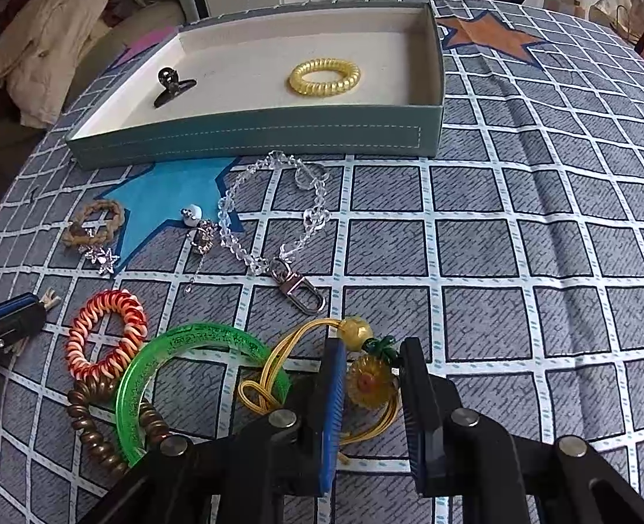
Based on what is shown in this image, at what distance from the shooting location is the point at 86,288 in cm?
18.6

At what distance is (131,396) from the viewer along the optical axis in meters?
0.134

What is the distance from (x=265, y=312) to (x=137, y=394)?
0.072 m

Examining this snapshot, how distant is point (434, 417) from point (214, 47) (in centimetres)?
42.4

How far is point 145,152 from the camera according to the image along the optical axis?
0.754 ft

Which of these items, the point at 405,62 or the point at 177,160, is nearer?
the point at 177,160

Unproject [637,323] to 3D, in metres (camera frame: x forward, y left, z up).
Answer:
(0.121, -0.149, -0.031)

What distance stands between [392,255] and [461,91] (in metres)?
0.159

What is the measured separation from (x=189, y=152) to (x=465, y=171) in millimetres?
177

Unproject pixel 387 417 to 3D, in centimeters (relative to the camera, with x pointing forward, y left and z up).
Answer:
(11.8, -2.2, -5.6)

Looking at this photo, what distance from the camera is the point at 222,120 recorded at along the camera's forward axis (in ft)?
0.644

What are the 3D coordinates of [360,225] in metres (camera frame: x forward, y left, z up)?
(0.178, -0.019, 0.018)

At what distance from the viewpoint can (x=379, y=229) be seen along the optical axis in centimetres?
17.4

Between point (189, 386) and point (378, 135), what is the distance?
0.160m

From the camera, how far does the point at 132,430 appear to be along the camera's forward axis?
12.6cm

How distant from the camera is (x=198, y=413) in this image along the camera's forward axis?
137 mm

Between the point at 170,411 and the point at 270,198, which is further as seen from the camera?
the point at 270,198

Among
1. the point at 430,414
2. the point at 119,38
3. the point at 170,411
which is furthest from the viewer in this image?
the point at 119,38

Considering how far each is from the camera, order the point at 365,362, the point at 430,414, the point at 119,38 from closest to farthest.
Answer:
the point at 430,414 → the point at 365,362 → the point at 119,38

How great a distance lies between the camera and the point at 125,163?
24.4 centimetres

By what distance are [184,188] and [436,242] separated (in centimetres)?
15.6

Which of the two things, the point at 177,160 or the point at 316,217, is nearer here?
the point at 316,217

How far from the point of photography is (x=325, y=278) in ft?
0.535
